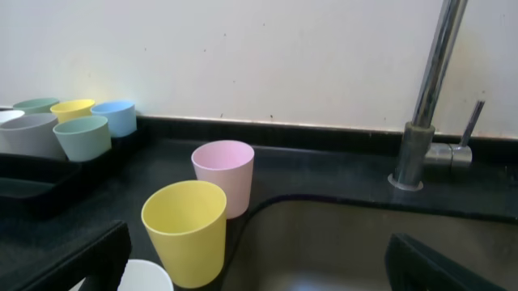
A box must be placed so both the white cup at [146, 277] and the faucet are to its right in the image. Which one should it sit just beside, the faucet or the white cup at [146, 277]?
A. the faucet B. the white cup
B
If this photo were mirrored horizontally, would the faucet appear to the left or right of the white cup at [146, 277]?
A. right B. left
B
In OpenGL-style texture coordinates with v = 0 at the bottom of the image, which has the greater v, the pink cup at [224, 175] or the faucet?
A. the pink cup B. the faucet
B
